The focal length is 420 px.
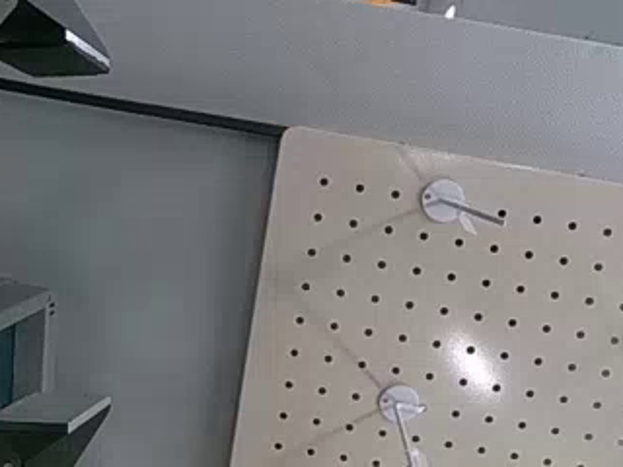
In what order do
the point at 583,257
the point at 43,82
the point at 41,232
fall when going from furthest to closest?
the point at 41,232 > the point at 43,82 > the point at 583,257

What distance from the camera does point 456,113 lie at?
0.36 m

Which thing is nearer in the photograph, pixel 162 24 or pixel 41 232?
pixel 162 24

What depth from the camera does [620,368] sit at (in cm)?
34.4

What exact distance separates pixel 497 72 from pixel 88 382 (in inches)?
18.11

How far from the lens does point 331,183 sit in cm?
33.8

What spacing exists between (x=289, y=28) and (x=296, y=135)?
0.10 metres

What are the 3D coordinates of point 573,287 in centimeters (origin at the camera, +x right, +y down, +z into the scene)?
(21.3, 4.4, 33.8)

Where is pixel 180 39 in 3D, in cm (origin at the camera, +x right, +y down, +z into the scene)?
(-11.1, -16.5, 36.0)

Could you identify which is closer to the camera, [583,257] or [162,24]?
[583,257]

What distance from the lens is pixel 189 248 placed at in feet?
1.24

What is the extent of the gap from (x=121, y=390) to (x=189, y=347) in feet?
0.26

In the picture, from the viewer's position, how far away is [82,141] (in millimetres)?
372

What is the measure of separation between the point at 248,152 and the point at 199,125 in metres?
0.05

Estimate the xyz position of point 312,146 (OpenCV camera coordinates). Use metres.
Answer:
(0.001, -0.069, 0.336)

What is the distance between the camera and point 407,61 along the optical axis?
0.35m

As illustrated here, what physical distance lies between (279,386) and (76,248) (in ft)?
0.72

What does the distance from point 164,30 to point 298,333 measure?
0.28 m

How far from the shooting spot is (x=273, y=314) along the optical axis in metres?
0.35

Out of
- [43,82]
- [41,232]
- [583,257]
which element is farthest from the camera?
[41,232]

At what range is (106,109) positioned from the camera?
14.55 inches

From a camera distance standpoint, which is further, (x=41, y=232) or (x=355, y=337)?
(x=41, y=232)

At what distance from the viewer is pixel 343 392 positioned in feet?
1.17
